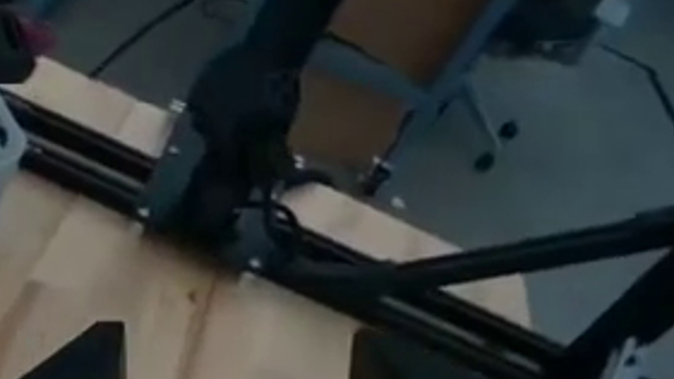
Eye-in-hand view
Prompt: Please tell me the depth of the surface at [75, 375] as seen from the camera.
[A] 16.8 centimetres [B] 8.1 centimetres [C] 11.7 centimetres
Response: B

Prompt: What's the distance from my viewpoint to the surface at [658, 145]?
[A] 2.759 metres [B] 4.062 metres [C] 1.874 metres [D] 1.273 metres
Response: B

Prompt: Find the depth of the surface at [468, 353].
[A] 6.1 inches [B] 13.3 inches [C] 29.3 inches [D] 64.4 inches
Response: C

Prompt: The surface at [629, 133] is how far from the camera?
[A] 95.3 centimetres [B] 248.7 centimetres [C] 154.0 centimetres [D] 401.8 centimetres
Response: D

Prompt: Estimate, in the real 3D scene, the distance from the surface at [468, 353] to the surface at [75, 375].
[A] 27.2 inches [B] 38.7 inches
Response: A

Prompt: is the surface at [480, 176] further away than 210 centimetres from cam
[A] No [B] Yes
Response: B

